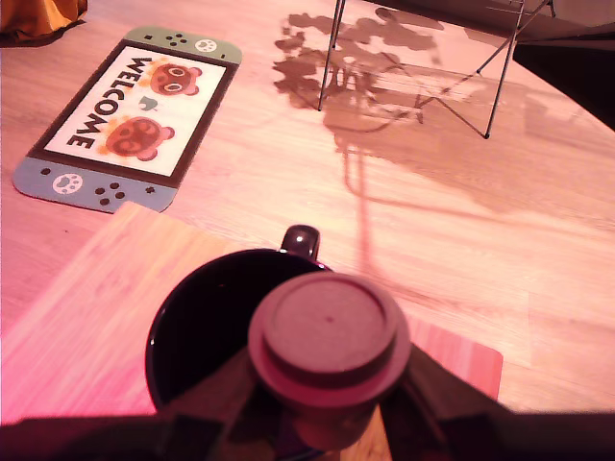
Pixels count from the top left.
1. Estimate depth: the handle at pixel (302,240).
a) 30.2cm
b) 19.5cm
b
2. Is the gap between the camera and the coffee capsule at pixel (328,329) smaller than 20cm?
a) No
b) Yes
b
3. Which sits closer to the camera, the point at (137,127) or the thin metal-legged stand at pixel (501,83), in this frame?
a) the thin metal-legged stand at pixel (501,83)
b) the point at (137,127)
b
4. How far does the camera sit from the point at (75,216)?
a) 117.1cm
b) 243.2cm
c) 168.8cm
a
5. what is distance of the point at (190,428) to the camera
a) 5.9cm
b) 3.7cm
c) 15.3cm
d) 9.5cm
a
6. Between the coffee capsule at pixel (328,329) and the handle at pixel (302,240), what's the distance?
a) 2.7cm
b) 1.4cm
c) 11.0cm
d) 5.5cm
c
